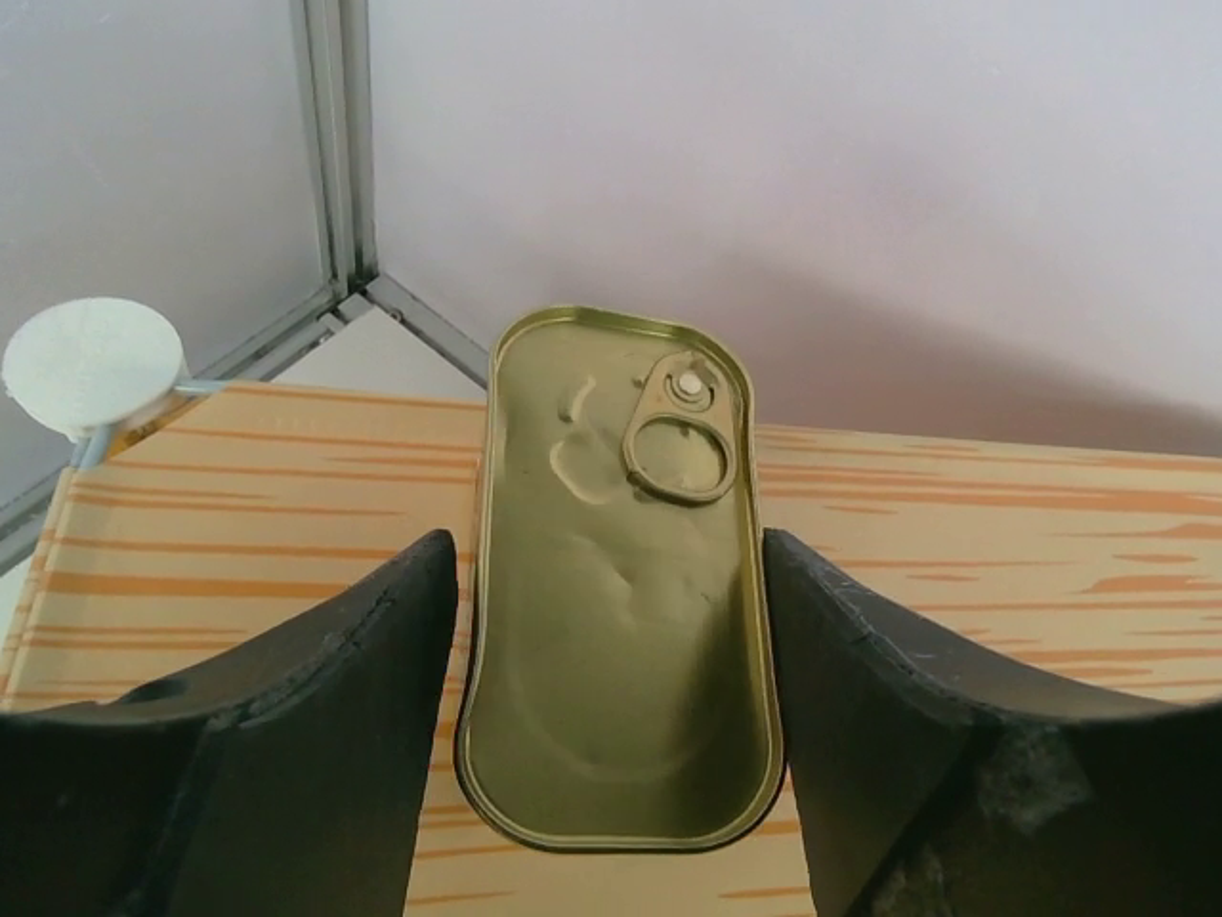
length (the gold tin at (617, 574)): 101 mm
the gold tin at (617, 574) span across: 54 mm
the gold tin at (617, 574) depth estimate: 135 mm
